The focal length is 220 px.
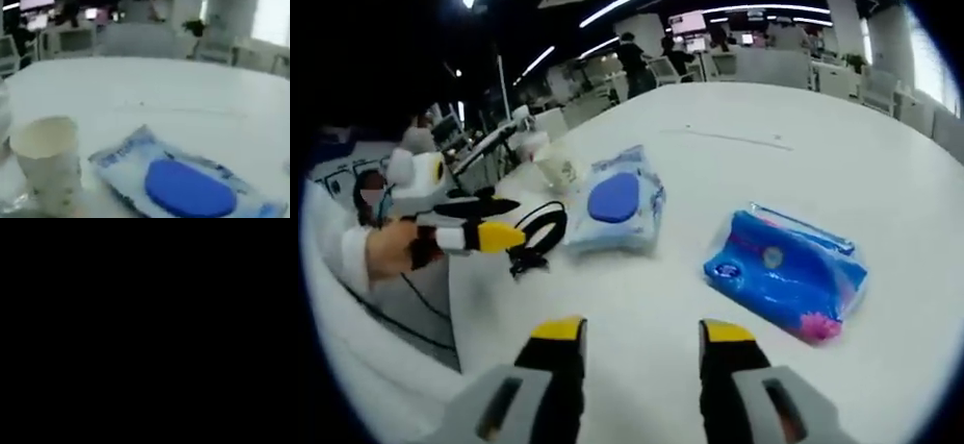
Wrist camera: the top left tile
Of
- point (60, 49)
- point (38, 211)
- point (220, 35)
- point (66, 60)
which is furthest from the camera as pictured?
point (220, 35)

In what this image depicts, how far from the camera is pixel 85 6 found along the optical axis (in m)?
3.034

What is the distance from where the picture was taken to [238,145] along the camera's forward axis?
33.4 centimetres

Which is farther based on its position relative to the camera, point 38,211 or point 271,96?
point 271,96

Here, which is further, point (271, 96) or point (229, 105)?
point (271, 96)

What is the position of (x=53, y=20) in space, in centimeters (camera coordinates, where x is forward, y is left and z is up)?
(312.4, 148.0, 150.3)

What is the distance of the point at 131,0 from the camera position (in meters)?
2.423

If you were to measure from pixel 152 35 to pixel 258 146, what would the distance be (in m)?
1.098

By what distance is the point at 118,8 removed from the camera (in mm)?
2527

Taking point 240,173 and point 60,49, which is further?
point 60,49

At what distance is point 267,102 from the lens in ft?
1.879

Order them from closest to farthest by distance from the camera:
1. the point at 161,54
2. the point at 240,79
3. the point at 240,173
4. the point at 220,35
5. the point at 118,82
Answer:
the point at 240,173 < the point at 118,82 < the point at 240,79 < the point at 161,54 < the point at 220,35

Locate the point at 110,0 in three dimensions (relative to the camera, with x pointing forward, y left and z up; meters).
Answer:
(3.018, 0.549, 1.669)

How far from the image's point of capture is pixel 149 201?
7.92 inches

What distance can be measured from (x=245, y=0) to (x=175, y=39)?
3908 millimetres

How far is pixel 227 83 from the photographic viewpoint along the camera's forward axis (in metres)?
0.711

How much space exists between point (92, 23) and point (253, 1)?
3404mm

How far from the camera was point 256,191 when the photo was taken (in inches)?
8.53

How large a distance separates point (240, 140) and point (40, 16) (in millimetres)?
3640

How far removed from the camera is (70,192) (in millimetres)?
185

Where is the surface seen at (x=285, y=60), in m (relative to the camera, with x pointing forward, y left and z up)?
(2.676, -1.956, 0.833)

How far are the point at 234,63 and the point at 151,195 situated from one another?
3.262 m

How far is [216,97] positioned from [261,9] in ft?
13.447
